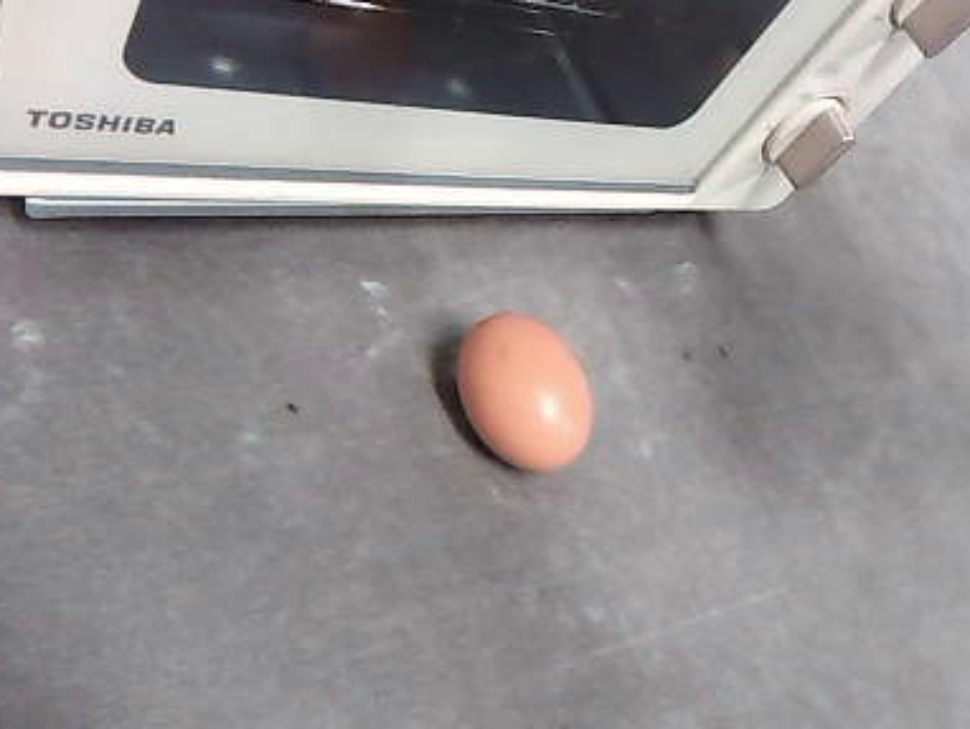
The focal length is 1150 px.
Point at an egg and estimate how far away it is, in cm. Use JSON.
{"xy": [519, 377], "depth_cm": 39.4}
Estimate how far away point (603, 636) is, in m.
0.40
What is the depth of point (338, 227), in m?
0.43
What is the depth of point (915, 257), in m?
0.67
